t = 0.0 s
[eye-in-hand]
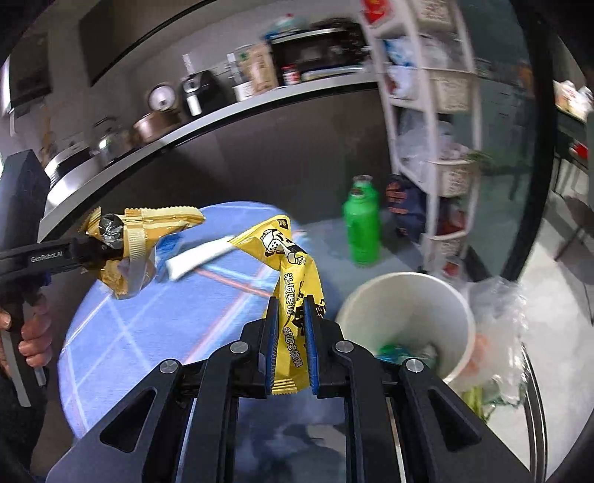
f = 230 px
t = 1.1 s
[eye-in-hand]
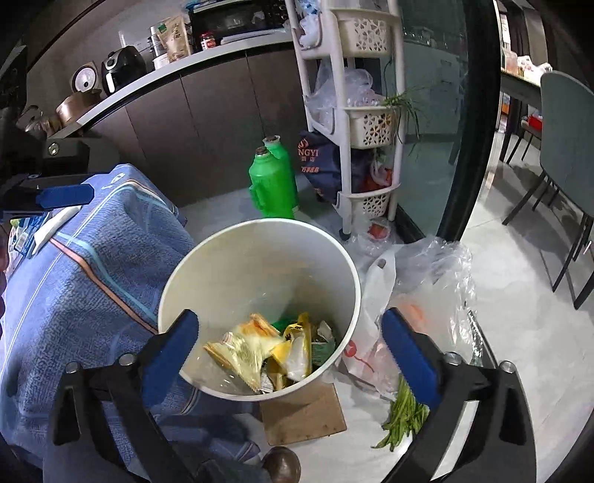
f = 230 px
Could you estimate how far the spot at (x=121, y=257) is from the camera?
172 millimetres, roughly.

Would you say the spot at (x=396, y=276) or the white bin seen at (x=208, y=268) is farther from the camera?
Farther: the spot at (x=396, y=276)

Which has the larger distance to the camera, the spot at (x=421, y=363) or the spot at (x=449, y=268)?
Farther: the spot at (x=449, y=268)

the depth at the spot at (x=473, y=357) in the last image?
About 342 millimetres.

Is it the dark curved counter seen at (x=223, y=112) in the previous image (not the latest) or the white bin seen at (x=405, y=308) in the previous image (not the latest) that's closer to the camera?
The closer one is the white bin.

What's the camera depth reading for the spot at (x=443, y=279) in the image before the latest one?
Approximately 774 millimetres.

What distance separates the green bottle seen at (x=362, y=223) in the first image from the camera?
It's 871 millimetres away.

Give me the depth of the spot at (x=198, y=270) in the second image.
About 260 millimetres from the camera.

